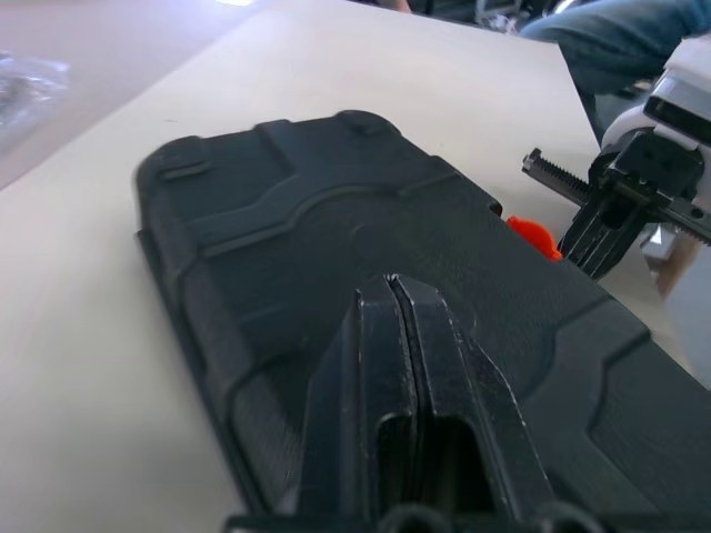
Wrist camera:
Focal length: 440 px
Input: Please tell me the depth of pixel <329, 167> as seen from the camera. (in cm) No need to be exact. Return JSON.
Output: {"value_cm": 21}
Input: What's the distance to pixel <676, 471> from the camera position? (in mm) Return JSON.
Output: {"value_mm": 124}
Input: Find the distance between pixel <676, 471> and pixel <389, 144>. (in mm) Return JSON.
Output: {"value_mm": 176}
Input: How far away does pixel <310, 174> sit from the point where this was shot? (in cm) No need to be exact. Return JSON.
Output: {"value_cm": 20}
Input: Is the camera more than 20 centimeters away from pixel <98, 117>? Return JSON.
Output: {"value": true}
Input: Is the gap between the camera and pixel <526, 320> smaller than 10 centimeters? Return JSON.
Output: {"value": false}
